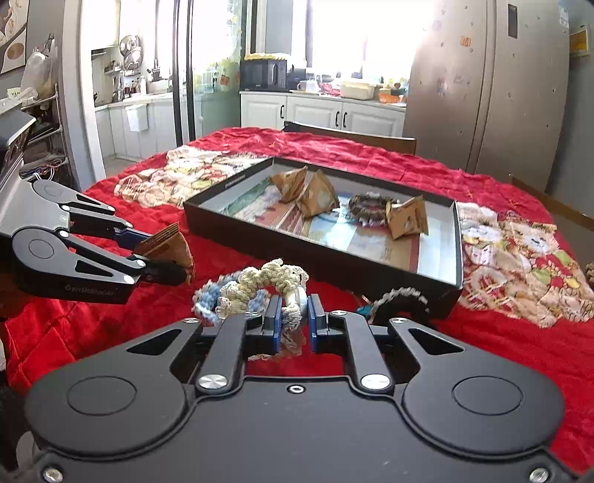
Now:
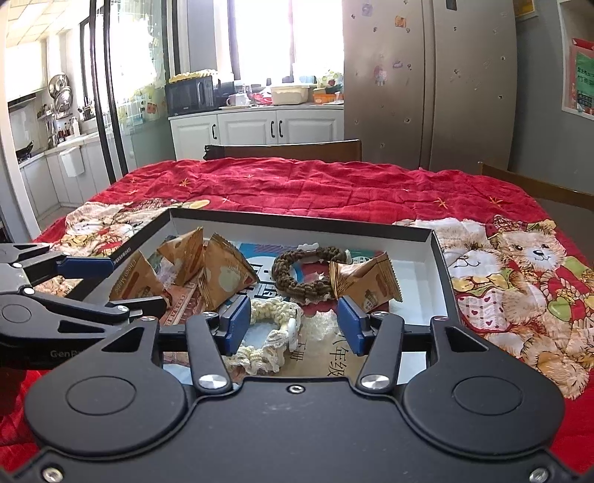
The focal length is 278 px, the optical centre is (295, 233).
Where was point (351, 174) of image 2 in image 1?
[405, 162]
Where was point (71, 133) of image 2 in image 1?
[137, 91]
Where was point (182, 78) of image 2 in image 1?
[257, 58]
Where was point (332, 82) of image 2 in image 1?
[398, 85]
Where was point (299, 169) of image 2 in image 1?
[365, 151]
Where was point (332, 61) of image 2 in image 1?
[400, 66]
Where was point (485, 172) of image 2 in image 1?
[513, 183]
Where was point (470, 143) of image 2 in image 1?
[513, 163]
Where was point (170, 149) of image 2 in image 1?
[237, 121]
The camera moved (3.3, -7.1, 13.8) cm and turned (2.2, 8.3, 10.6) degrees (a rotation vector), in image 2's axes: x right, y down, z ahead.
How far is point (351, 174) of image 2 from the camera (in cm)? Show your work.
Match in image 1: (405, 162)
Lens distortion: too large to triangulate
Depth by eye ≈ 49.9 cm
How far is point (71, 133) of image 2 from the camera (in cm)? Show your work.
Match in image 1: (137, 91)
Lens distortion: too large to triangulate
Depth by eye ≈ 251.5 cm
